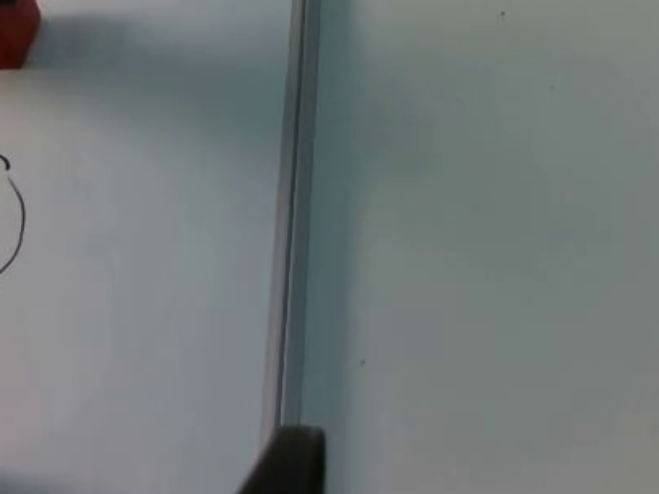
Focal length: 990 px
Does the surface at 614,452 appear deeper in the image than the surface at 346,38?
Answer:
No.
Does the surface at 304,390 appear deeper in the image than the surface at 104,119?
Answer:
No.
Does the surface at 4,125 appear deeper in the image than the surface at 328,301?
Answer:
Yes.
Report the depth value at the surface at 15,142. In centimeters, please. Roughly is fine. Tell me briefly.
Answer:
Its depth is about 55 centimetres.
